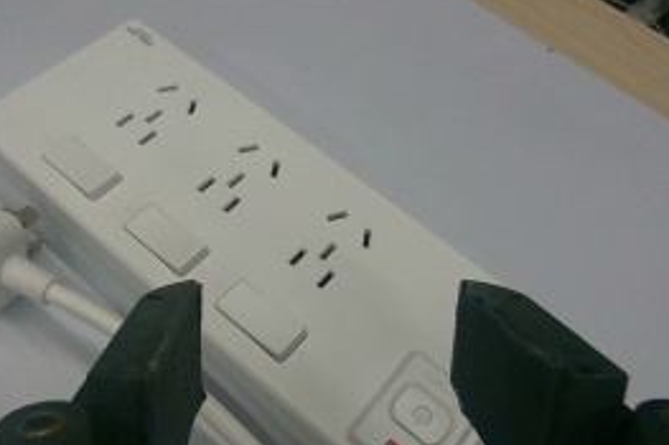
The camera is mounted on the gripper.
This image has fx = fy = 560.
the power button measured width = 18 mm
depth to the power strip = 204 mm
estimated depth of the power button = 169 mm
